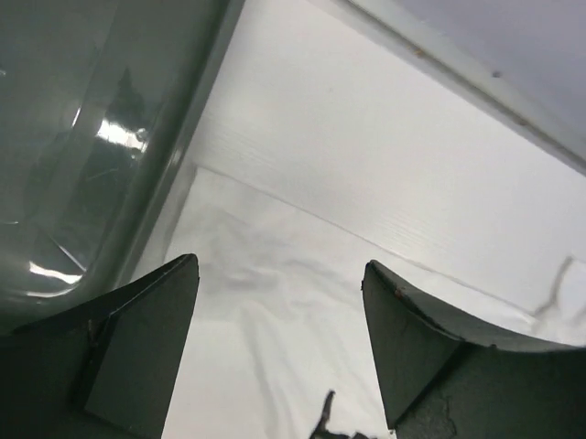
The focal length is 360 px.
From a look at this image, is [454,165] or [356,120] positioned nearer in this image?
[356,120]

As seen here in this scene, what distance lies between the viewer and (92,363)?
0.073 m

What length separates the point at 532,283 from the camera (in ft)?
1.301

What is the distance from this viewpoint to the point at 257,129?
289mm

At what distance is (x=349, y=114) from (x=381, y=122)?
0.102 ft

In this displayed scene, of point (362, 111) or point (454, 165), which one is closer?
point (362, 111)

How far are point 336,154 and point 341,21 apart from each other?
0.107 meters

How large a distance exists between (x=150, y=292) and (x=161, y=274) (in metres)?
0.016

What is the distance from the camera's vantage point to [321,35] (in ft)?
0.948

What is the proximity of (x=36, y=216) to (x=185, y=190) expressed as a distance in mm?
105

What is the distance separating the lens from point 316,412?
0.352 m

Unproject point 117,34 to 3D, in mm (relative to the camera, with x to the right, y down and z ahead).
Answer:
(-120, -131, 246)

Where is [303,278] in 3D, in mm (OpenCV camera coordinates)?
(11, 49, 322)

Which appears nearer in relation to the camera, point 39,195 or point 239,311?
point 39,195

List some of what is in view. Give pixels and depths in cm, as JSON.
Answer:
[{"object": "white t-shirt", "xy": [302, 302], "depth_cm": 32.6}]

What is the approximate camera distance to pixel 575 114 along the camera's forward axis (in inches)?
13.23

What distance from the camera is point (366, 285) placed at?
14.2 cm

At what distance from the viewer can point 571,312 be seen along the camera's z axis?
0.420 metres
